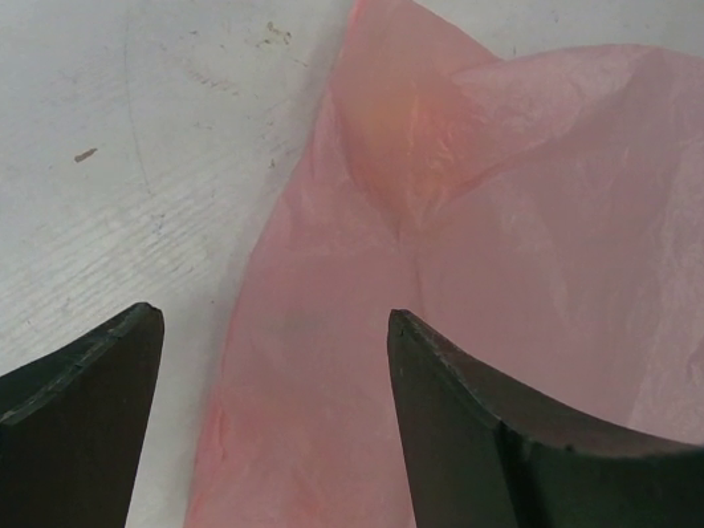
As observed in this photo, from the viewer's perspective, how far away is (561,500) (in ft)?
0.184

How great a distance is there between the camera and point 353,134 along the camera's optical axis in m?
0.286

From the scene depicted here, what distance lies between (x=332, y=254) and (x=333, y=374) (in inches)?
2.37

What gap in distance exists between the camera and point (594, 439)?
0.233ft

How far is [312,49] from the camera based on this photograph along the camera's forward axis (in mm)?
327

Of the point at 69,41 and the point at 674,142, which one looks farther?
the point at 69,41

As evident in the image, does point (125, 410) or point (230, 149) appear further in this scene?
point (230, 149)

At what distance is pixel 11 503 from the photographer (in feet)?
0.225

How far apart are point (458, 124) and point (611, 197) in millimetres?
69

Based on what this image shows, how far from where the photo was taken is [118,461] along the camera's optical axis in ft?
0.368

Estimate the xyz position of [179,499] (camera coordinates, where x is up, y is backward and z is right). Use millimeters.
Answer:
(-126, -300, -92)

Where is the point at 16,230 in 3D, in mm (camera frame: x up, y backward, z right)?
(18, -280, -174)

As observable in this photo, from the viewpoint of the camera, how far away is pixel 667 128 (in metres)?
0.222

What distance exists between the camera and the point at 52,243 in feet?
0.934

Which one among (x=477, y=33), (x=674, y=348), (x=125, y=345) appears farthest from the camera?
(x=477, y=33)

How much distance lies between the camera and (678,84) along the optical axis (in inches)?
8.97

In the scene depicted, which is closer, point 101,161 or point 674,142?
point 674,142

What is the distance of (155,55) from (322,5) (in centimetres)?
10.1

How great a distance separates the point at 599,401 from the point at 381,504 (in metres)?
0.122

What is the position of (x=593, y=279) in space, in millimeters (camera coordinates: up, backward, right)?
(-6, -224, 89)

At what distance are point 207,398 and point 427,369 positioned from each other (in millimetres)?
224

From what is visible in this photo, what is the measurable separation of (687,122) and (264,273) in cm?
18.9

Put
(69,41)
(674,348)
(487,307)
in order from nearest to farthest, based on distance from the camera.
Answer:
(674,348) < (487,307) < (69,41)
